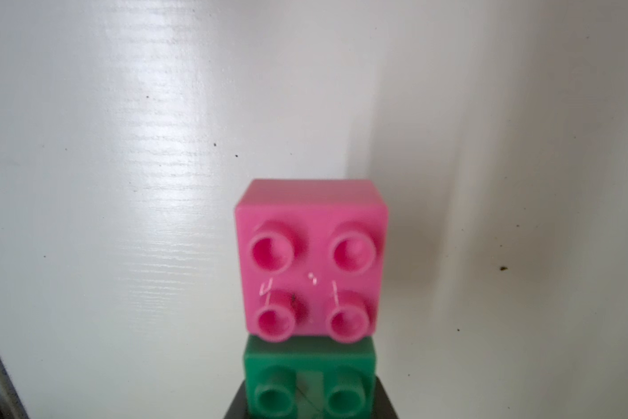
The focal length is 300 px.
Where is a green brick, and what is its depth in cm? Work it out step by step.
Position in the image: (308, 376)
Edges: (252, 417), (369, 417)
Size in pixels = 369 - 252 = 117 px
Actual size ≈ 3.0 cm
Depth = focal length * actual size / size in pixels = 300 * 3.0 / 117 = 7.7 cm
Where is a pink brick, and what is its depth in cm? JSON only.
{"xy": [312, 226], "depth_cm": 6.8}
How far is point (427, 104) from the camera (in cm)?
14.3
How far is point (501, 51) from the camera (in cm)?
13.4
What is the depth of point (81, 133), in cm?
14.7
